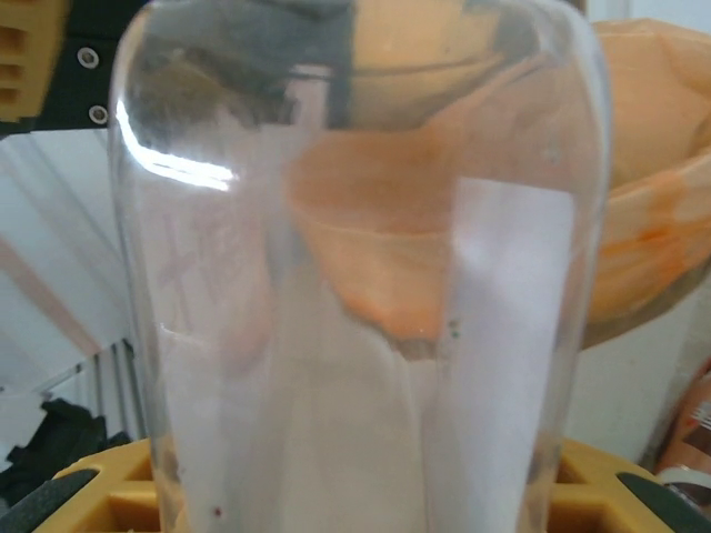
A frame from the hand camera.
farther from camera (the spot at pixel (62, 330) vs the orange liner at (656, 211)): the spot at pixel (62, 330)
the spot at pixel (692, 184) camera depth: 16.0 cm
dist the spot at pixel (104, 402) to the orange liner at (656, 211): 68.8 cm
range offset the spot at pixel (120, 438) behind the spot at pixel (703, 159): 36.2 cm
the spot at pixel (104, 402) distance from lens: 61.8 cm
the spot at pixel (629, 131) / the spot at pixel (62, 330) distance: 78.0 cm
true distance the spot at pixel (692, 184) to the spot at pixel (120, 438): 59.9 cm
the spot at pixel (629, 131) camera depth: 32.4 cm
